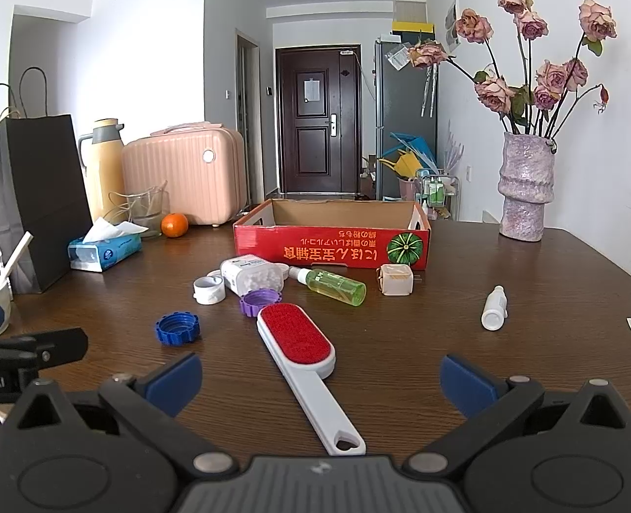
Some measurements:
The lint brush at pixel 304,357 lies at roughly 0.33 meters from the camera.
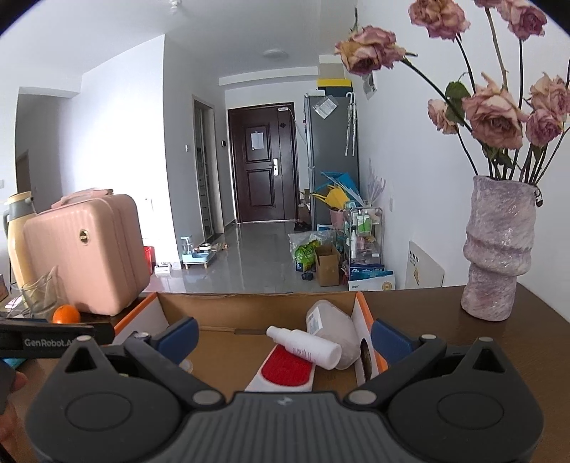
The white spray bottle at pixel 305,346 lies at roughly 0.27 meters from the camera.
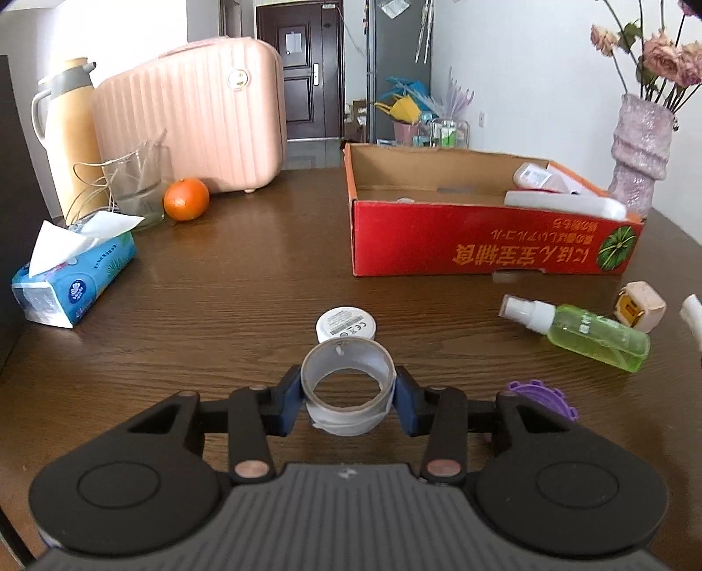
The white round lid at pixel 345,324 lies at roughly 0.23 meters from the camera.
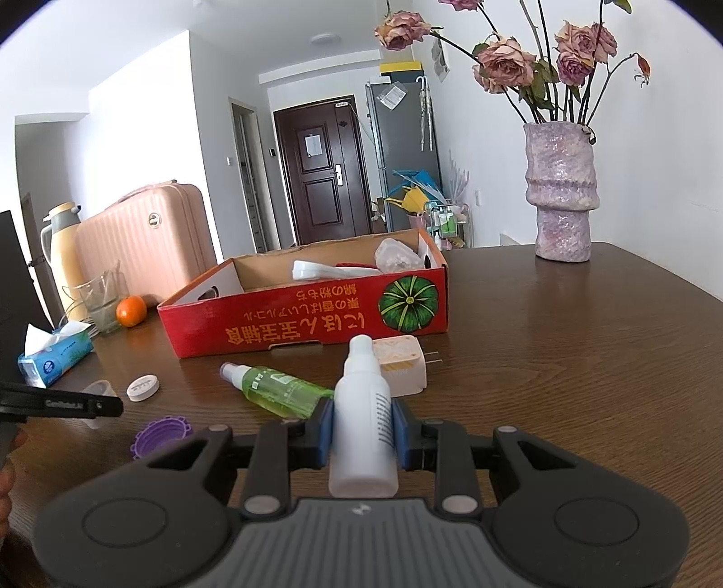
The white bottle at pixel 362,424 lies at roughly 0.12 meters from the camera.
